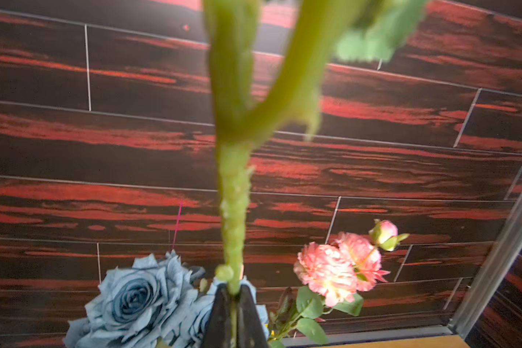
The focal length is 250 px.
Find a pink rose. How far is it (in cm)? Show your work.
Position in the image: (323, 269)
Opposite edges: (312, 290), (346, 255)
Size in pixels = √((346 - 312)² + (290 - 255)²) = 49 px
True size ≈ 6.3 cm
Depth = focal length × true size / size in pixels = 250 × 6.3 / 49 = 32.1 cm
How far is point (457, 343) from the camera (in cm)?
64.9
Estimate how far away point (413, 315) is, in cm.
67.4
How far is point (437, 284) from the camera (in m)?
0.645
